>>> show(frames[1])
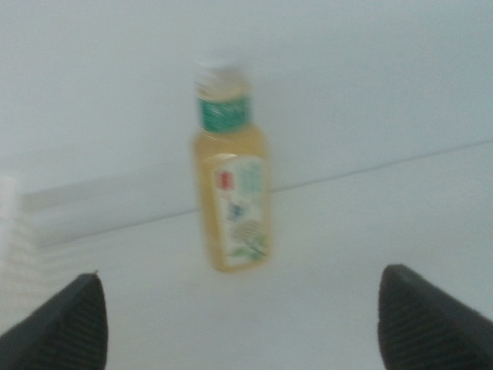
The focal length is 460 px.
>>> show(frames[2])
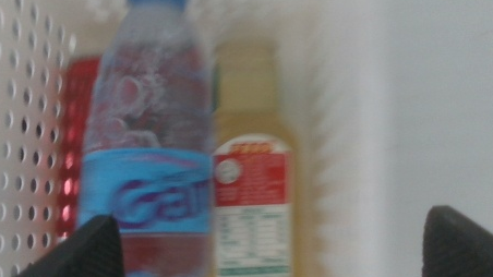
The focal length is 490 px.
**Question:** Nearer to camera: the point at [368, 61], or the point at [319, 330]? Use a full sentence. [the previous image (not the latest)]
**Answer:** Between the point at [368, 61] and the point at [319, 330], the one more in the foreground is the point at [319, 330].

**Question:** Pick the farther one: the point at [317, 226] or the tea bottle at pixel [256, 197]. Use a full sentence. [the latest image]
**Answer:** Of the point at [317, 226] and the tea bottle at pixel [256, 197], the one with the larger depth is the point at [317, 226].

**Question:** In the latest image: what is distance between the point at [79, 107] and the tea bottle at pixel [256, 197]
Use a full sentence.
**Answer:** The tea bottle at pixel [256, 197] lies at a distance from the point at [79, 107] of about 13.0 cm.

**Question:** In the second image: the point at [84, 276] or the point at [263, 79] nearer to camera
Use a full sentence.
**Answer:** In the comparison between the point at [84, 276] and the point at [263, 79], the closer to the camera is the point at [84, 276].

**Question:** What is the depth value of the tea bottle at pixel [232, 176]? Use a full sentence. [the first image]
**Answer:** From where the picture was taken, the tea bottle at pixel [232, 176] is about 38.4 cm away.

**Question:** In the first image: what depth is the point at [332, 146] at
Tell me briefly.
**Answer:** The depth of the point at [332, 146] is 54.1 cm.

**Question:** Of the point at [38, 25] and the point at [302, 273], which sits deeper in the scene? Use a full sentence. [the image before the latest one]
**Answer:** Of the two, the point at [38, 25] and the point at [302, 273], the farther is the point at [302, 273].

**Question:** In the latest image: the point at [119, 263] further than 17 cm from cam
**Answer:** No

